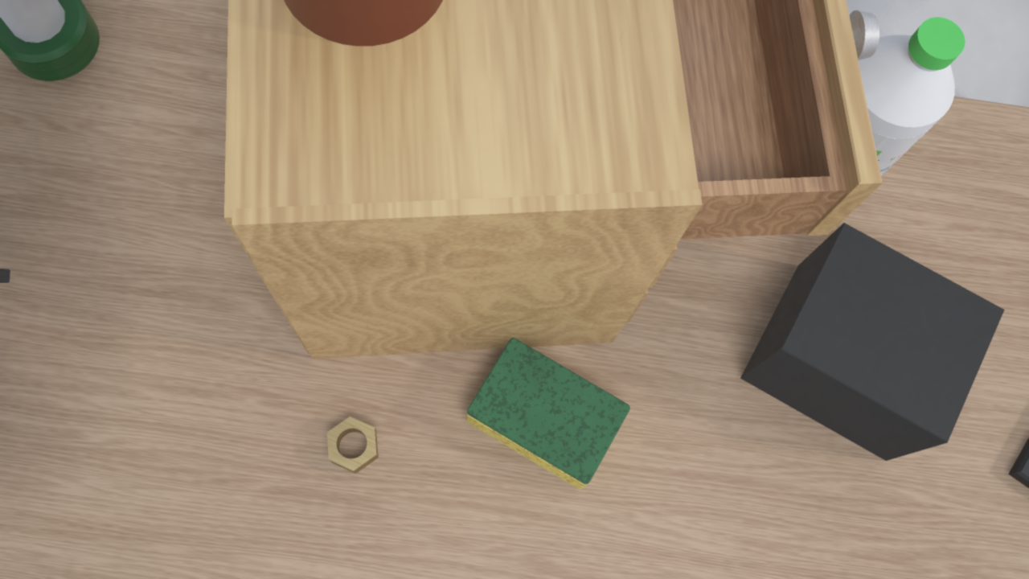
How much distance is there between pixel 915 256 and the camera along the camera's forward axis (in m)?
0.735

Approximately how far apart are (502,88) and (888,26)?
138.6 centimetres

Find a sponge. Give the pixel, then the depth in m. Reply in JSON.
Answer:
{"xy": [547, 413], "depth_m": 0.643}

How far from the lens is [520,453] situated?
0.665 metres

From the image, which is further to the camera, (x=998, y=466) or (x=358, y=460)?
(x=998, y=466)

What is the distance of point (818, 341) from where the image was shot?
614 mm

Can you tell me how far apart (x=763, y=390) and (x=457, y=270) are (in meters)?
0.287

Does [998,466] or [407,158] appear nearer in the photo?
[407,158]

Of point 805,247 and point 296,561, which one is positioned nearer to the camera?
point 296,561

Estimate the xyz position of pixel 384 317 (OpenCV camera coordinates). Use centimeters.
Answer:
(-8.0, 1.7, 59.3)

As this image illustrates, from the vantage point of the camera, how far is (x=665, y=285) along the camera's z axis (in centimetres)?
71.6

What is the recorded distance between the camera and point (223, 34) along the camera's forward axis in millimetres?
755

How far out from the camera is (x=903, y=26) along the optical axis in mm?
1638

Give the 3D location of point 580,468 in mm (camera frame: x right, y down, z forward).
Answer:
(43, 118, 634)

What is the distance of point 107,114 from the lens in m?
0.729

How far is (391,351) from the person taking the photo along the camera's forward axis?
67.7cm

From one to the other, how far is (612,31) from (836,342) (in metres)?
0.266

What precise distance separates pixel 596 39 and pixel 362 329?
248 mm

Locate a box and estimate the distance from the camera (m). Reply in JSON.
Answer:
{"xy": [874, 346], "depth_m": 0.615}
